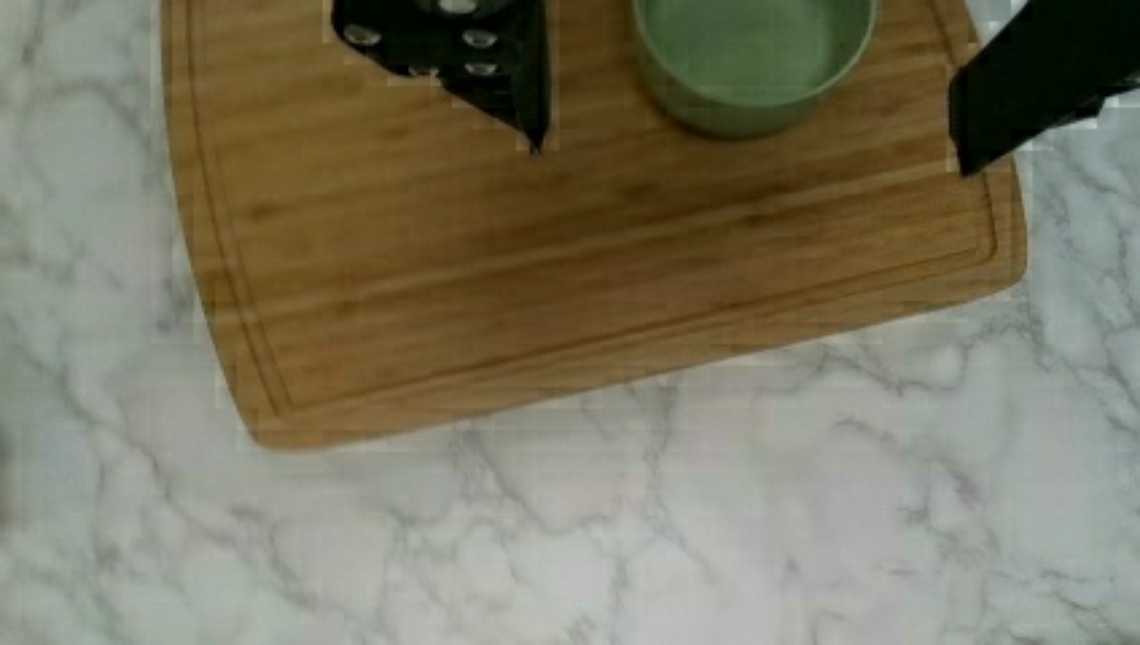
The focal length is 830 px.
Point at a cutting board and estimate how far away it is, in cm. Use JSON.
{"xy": [592, 270], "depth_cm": 42.0}
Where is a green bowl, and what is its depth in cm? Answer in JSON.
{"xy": [751, 52], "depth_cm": 44.1}
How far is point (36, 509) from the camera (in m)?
0.410
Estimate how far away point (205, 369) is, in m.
0.423
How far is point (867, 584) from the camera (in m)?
0.416
